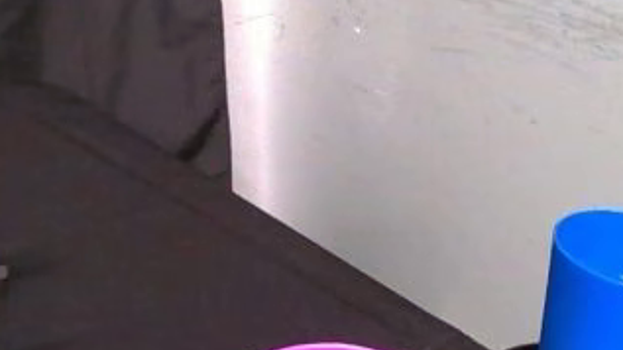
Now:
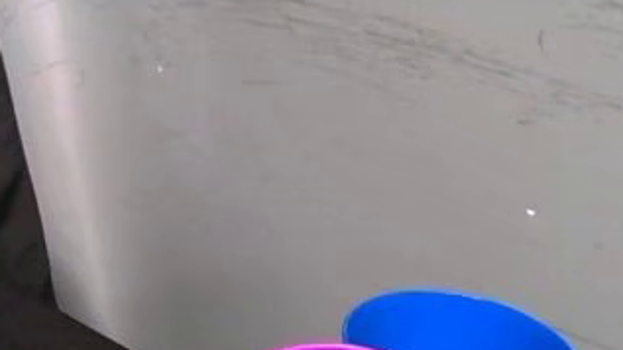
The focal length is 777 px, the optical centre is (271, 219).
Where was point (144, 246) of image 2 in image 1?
[315, 187]
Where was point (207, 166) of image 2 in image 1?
[388, 120]
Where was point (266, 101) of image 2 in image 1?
[454, 67]
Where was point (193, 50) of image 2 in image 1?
[392, 15]
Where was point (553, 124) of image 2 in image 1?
out of view
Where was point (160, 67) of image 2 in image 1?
[358, 28]
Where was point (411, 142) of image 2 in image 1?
[587, 115]
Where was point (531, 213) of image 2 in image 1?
out of view
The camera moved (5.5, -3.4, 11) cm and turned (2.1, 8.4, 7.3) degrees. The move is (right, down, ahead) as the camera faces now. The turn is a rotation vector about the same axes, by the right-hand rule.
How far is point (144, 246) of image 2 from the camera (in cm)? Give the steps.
In image 1: (315, 187)
Lens distortion: small
Corrected for the turn = (315, 187) rotated by (-2.1, -8.4, -7.3) degrees = (199, 217)
Parallax in x = 199 − 144 = 55 px
Pixels from centre = 199 − 271 = -72 px
Depth = (focal length × move right − pixels from centre × move ahead) ÷ parallax = (777 × 5.5 − (-72) × 11) ÷ 55 = (4273.5 − (-792)) ÷ 55 = 5065.5 ÷ 55 = 92.1 cm
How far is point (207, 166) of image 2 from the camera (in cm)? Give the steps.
In image 1: (388, 120)
Lens distortion: small
Corrected for the turn = (388, 120) rotated by (-2.1, -8.4, -7.3) degrees = (262, 143)
Parallax in x = 262 − 207 = 55 px
Pixels from centre = 262 − 271 = -9 px
Depth = (focal length × move right − pixels from centre × move ahead) ÷ parallax = (777 × 5.5 − (-9) × 11) ÷ 55 = (4273.5 − (-99)) ÷ 55 = 4372.5 ÷ 55 = 79.5 cm
